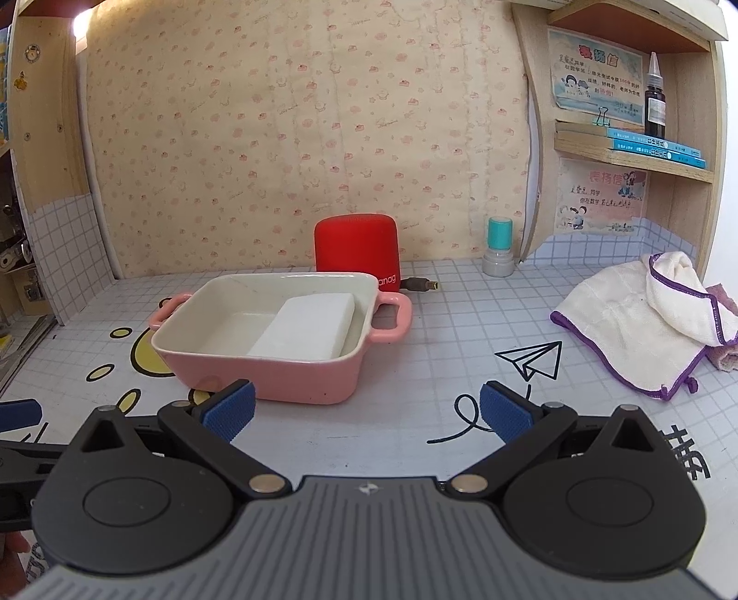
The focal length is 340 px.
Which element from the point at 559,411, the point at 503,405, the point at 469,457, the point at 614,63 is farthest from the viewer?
the point at 614,63

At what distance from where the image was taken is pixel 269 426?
199 millimetres

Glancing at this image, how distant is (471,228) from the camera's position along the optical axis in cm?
39.0

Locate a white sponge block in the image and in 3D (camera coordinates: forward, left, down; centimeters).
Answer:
(309,327), at (24.2, 4.3, 1.9)

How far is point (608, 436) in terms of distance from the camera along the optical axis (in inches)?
2.44

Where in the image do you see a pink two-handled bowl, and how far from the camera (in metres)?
[272, 341], 0.233 metres

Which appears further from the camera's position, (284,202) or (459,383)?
(284,202)

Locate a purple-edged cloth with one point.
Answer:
(641, 323)

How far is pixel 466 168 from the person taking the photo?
353 mm

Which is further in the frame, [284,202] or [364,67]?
[284,202]

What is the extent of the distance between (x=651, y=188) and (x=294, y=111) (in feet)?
1.46

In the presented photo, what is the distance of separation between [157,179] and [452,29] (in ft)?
1.28

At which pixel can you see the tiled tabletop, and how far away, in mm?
[438, 323], 291 mm

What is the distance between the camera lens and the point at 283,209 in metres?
0.39

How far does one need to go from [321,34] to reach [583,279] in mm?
395

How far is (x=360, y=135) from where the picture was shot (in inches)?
13.34

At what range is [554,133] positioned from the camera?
30.5cm

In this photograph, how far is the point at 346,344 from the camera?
23.4 centimetres

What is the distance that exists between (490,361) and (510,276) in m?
0.15

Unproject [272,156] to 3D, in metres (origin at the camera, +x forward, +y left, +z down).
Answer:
(0.353, 0.109, -0.162)

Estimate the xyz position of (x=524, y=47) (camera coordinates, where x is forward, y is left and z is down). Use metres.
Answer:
(0.264, -0.163, -0.268)
